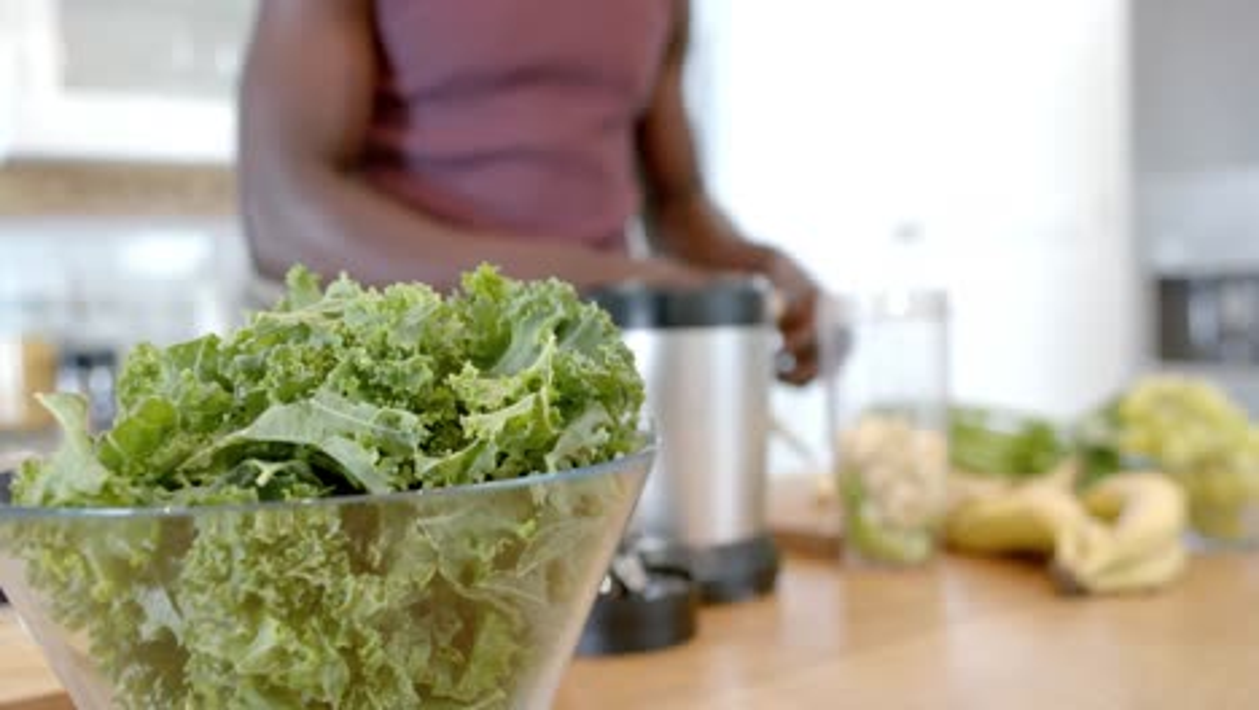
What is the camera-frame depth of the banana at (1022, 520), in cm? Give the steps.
Edge pixels: (946, 515), (1084, 517)
Physical span across the view ≈ 10.7 cm
Apparent span = sqrt((1084 - 946)^2 + (517 - 515)^2) = 138 px
Focal length ≈ 1250 px
Depth = focal length * physical span / apparent span = 1250 * 10.7 / 138 = 96.9 cm
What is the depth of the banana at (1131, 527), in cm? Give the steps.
Edge pixels: (1077, 528), (1184, 528)
Physical span across the view ≈ 7.8 cm
Apparent span = 1184 - 1077 = 107 px
Depth = focal length * physical span / apparent span = 1250 * 7.8 / 107 = 91.1 cm
